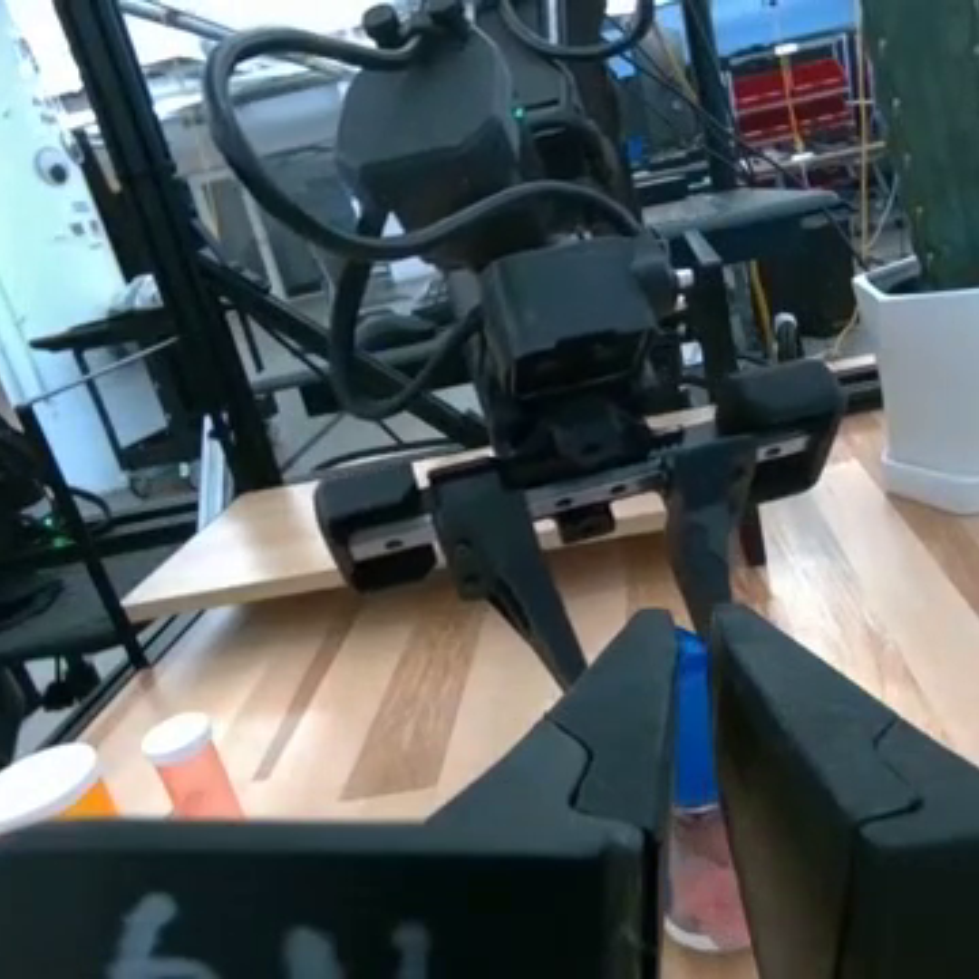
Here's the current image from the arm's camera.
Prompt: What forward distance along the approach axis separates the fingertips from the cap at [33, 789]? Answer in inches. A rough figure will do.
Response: Approx. 7 in.

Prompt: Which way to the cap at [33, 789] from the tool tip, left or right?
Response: The answer is left.

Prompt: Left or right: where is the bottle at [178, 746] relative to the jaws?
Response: left

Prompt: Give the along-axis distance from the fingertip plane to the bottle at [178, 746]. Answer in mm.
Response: I'd say 214 mm.

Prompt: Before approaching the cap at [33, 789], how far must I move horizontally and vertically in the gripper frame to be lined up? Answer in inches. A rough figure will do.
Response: It's 9 in left and 7 in down in the gripper's frame.

